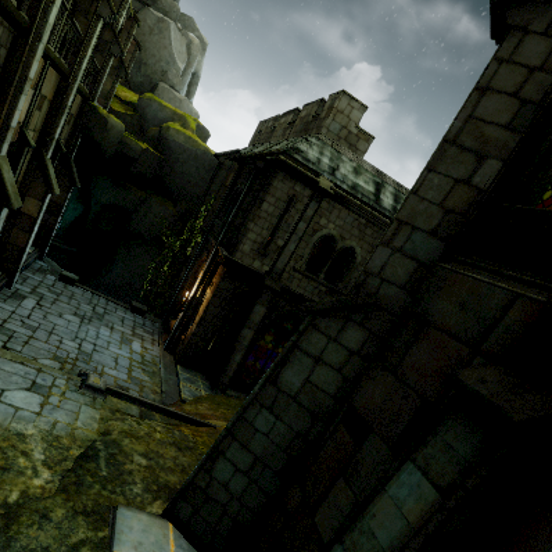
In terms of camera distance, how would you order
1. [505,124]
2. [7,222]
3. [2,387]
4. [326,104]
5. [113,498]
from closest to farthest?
1. [505,124]
2. [113,498]
3. [2,387]
4. [7,222]
5. [326,104]

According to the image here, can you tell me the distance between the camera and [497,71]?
5.92 meters

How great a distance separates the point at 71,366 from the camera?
14467 millimetres

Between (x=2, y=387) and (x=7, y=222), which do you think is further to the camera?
(x=7, y=222)

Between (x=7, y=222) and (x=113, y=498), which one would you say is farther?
(x=7, y=222)

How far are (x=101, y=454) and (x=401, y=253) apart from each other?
20.7 ft

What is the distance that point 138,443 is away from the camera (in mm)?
8519

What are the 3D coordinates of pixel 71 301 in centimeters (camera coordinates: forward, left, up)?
(2010, 969, -124)

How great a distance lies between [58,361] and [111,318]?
6.52 meters

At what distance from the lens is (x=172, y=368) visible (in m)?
18.9

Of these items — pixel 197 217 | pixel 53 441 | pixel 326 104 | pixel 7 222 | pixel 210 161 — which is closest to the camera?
pixel 53 441

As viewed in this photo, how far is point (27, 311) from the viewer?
16.7m

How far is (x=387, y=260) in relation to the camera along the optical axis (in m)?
6.03

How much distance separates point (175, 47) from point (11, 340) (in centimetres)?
3042

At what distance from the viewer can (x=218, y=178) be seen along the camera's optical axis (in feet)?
89.3

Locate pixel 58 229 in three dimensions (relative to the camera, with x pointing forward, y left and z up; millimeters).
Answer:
(29577, 14870, 3095)

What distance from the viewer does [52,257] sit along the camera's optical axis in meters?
28.5

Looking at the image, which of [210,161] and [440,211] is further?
[210,161]

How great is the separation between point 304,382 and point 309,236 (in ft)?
42.8

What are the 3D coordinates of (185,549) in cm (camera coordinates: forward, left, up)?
(636, 142, -430)

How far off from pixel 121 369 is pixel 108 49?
1572 cm

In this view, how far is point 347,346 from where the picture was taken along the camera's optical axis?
6042mm

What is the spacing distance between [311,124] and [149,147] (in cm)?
1225
